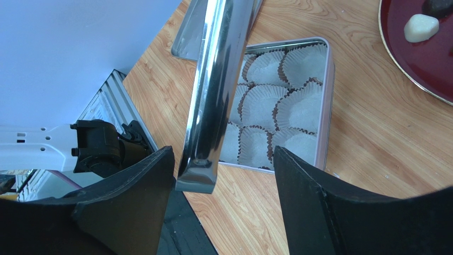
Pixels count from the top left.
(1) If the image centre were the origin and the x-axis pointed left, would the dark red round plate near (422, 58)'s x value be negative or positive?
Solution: Negative.
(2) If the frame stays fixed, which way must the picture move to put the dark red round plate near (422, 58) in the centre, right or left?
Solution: Left.
